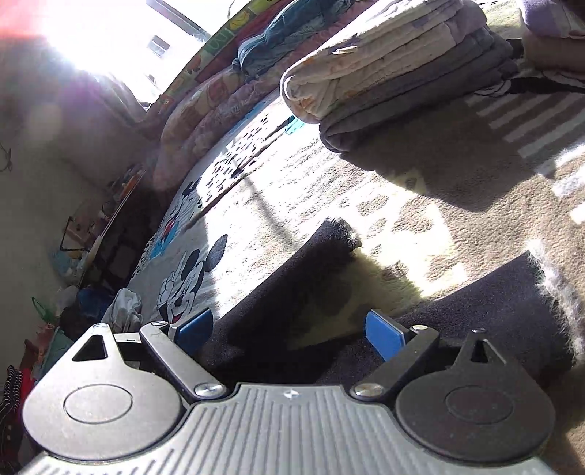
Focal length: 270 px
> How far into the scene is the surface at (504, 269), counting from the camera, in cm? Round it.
Approximately 11 cm.
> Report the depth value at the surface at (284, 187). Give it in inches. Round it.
Approximately 14 in.
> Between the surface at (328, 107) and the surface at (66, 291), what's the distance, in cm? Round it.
Approximately 167 cm.
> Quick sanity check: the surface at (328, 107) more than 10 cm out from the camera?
Yes.
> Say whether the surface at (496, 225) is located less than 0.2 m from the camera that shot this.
Yes.
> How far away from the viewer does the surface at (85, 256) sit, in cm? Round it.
Approximately 123 cm.
